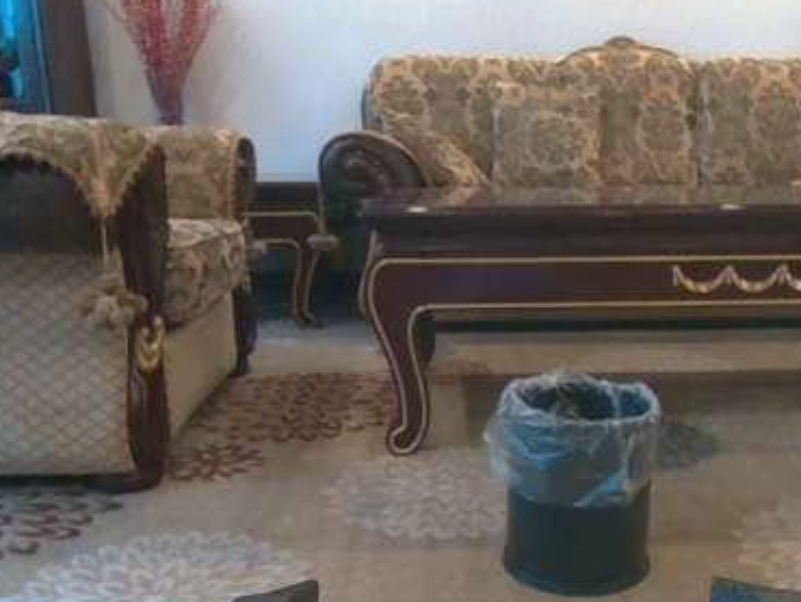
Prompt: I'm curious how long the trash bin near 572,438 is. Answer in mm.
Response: 336 mm, roughly.

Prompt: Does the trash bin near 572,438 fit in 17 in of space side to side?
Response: Yes.

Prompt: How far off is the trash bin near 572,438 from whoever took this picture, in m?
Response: That's 1.176 m.

